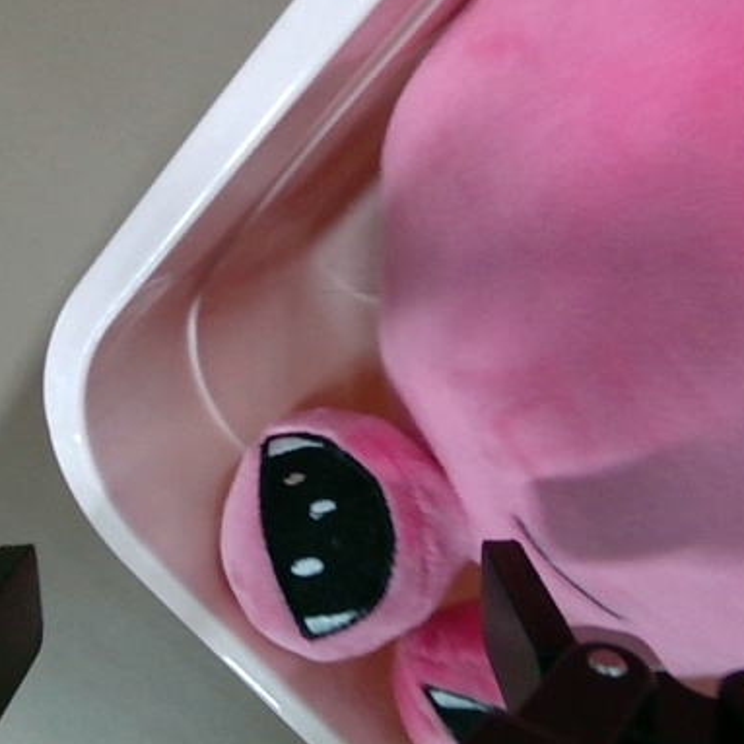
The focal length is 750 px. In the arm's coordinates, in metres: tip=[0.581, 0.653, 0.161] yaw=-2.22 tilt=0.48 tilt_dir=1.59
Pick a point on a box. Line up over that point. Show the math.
Box: at (222, 313)
Spot straight below the gripper: (290, 510)
Offset right in the picture ≈ -0.046 m
Offset up in the picture ≈ 0.019 m
Picture right, in the arm's axes = (cos(yaw), sin(yaw)) = (cos(-2.22), sin(-2.22)) = (-0.605, -0.797)
Picture up, in the arm's axes = (-sin(yaw), cos(yaw)) = (0.797, -0.605)
Move = offset right * picture right + offset up * picture up = -0.046 * (-0.605, -0.797) + 0.019 * (0.797, -0.605) = (0.043, 0.025) m
Goal = tip + move = (0.581, 0.653) + (0.043, 0.025) = (0.624, 0.678) m
Length of the move = sqrt(0.043^2 + 0.025^2) = 0.050 m
Already lined up (within 0.02 m)? 0.050 >= 0.02, so no
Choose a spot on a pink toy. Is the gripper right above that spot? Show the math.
Pink toy: at (653, 181)
Spot straight below the gripper: (290, 510)
Offset right in the picture ≈ 0.067 m
Offset up in the picture ≈ 0.084 m
Picture right, in the arm's axes = (cos(yaw), sin(yaw)) = (cos(-2.22), sin(-2.22)) = (-0.605, -0.797)
Picture up, in the arm's axes = (-sin(yaw), cos(yaw)) = (0.797, -0.605)
Move = offset right * picture right + offset up * picture up = 0.067 * (-0.605, -0.797) + 0.084 * (0.797, -0.605) = (0.026, -0.104) m
Goal = tip + move = (0.581, 0.653) + (0.026, -0.104) = (0.607, 0.549) m
Length of the move = sqrt(0.026^2 + (-0.104)^2) = 0.107 m
Lined up (within 0.02 m)? 0.107 >= 0.02, so no
